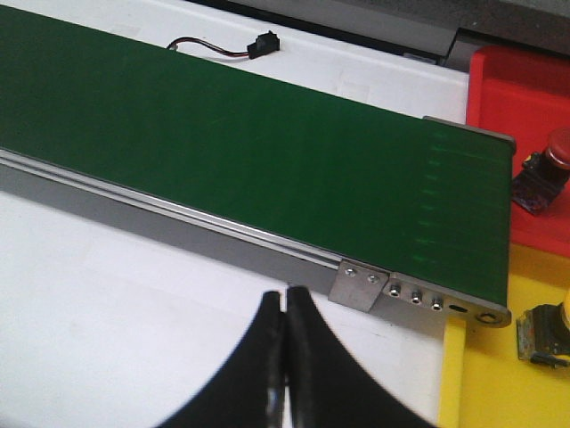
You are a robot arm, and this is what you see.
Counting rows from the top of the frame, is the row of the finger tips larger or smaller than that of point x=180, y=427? smaller
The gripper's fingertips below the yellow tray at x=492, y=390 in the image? no
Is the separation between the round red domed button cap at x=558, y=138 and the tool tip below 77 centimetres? yes
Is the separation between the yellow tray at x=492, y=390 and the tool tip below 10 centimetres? no
